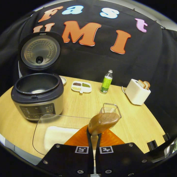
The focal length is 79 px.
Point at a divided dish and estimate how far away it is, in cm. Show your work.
Position in the image: (81, 86)
Edge pixels: (71, 86), (91, 88)
Span in pixels = √((91 - 71)² + (88 - 86)²) = 20 px
True span ≈ 17.2 cm
Depth = focal length · true span / span in pixels = 79 · 17.2 / 20 = 67.9 cm
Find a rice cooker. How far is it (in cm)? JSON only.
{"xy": [37, 97], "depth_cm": 21.0}
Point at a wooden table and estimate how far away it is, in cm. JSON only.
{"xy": [131, 123], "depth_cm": 38.3}
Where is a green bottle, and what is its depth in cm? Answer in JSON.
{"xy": [106, 84], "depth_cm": 60.1}
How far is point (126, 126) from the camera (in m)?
0.36
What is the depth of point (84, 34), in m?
0.57
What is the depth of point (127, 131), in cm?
32.4
